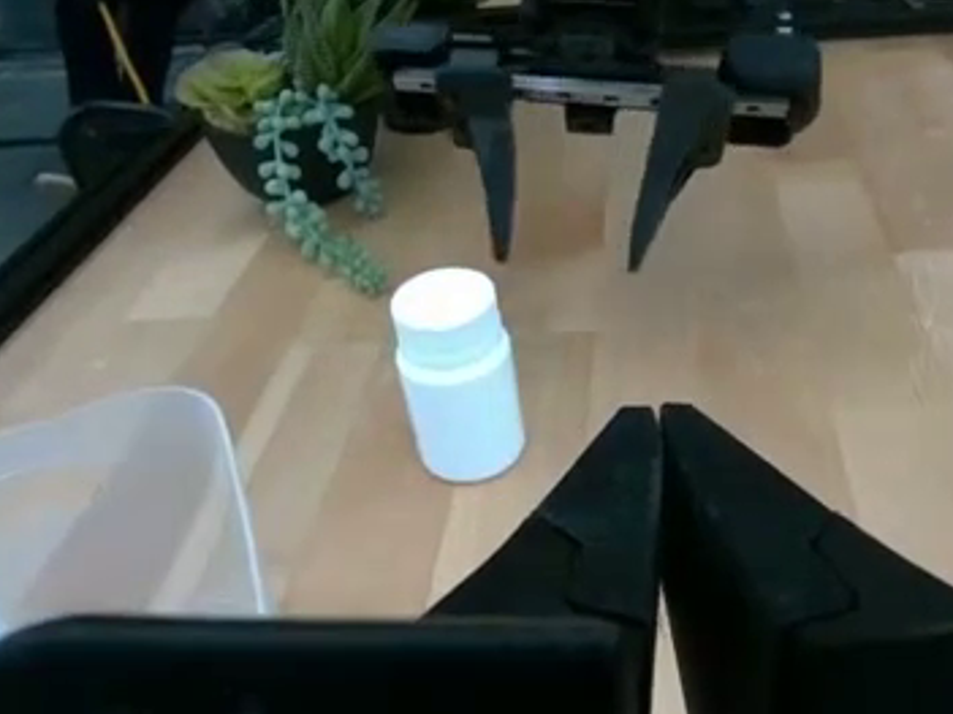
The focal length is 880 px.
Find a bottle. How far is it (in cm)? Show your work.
Pixel: (457, 348)
Endpoints: (441, 268), (472, 481)
Size in pixels = √((472 − 441)² + (481 − 268)²) = 215 px
Physical size ≈ 7.8 cm
Depth = focal length × physical size / size in pixels = 880 × 7.8 / 215 = 31.9 cm
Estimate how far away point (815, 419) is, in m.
0.336
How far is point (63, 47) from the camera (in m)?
2.232
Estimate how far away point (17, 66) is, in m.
3.339
